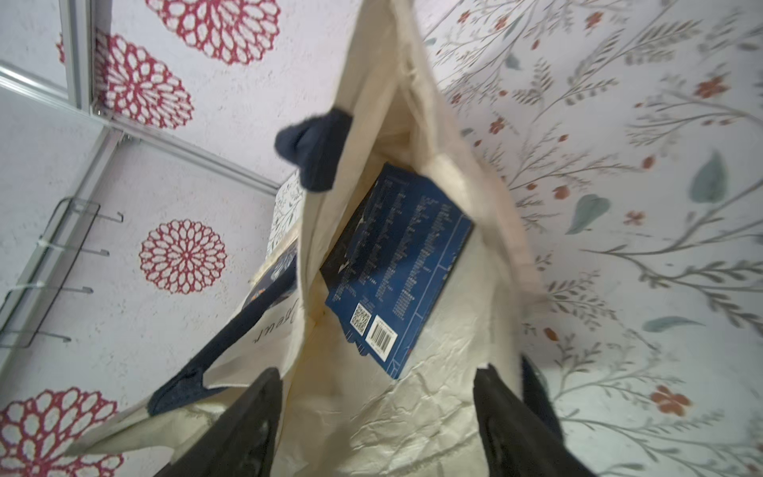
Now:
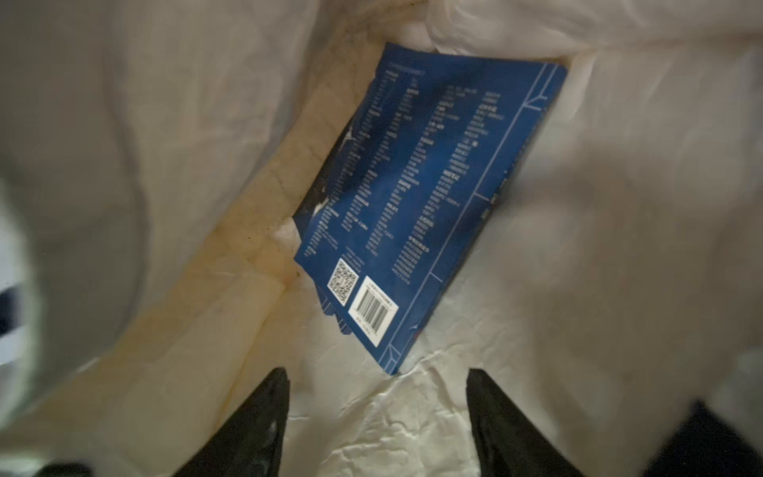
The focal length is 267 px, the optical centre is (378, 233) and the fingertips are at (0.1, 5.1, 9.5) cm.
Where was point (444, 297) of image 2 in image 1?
[424, 328]
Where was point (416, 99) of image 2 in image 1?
[404, 201]
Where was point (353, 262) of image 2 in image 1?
[367, 305]
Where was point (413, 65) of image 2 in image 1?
[401, 179]
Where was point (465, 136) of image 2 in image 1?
[432, 229]
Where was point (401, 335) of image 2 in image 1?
[399, 353]
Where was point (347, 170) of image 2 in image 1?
[361, 242]
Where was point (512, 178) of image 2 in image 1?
[458, 257]
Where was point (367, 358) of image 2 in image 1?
[379, 370]
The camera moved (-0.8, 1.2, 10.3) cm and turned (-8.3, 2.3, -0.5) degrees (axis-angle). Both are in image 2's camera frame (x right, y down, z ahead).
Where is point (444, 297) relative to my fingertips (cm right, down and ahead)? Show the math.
In image 1: (424, 328)
Lens distortion: small
Without the rotation = (424, 328) rotated by (8.3, -2.3, 0.5) degrees = (411, 286)
Parallax in x = 411 - 444 = -33 px
Pixels from centre = 411 - 378 = 33 px
Depth = (focal length × move right - pixels from centre × move ahead) / parallax = (267 × (-0.8) - 33 × 10.3) / (-33) = (-213.6 - 339.9) / (-33) = -553.5 / (-33) = 16.8 cm
Right of the camera ≈ 4.2 cm
Down from the camera ≈ 3.7 cm
Offset = (right, down, depth) - fingertips = (4.2, 3.7, 16.8) - (0.1, 5.1, 9.5) = (4.1, -1.4, 7.3) cm
Between the fingers? no
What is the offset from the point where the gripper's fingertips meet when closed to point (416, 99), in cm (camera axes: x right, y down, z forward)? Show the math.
In image 1: (404, 201)
Lens distortion: small, but non-square pixels can throw off triangulation
Depth by eye ≈ 18.4 cm
Right of the camera ≈ 2.7 cm
Down from the camera ≈ -8.6 cm
Offset = (right, down, depth) - fingertips = (2.7, -8.6, 18.4) - (0.1, 5.1, 9.5) = (2.6, -13.7, 8.9) cm
Between the fingers? no
